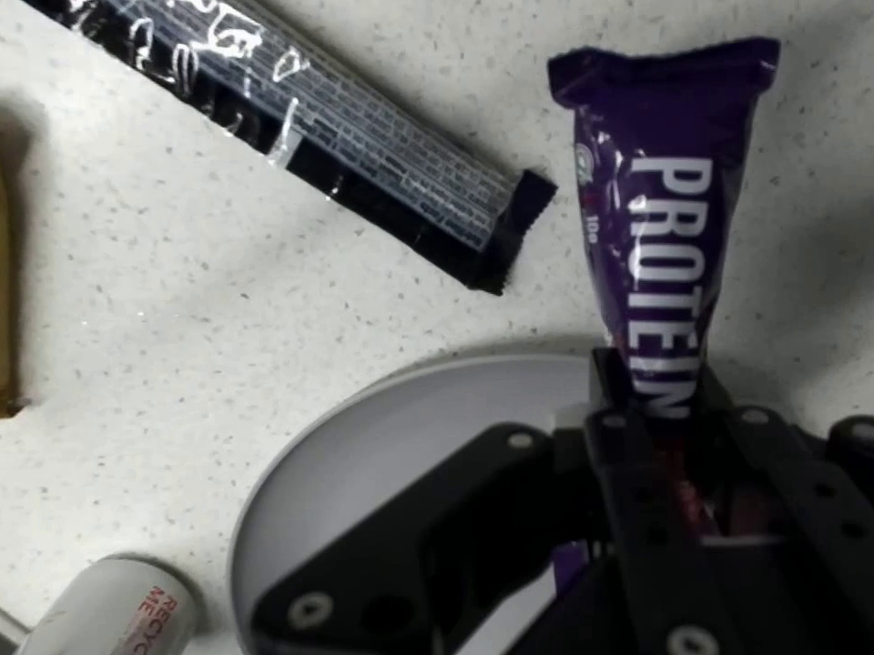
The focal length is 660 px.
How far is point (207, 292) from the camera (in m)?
0.24
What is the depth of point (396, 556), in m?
0.09
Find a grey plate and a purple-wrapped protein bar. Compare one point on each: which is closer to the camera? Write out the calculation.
Grey plate: pixel (401, 426), depth ≈ 26.4 cm
Purple-wrapped protein bar: pixel (664, 107), depth ≈ 12.3 cm
Comparison: 12.3 < 26.4
Answer: purple-wrapped protein bar
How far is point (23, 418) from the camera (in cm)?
26.8
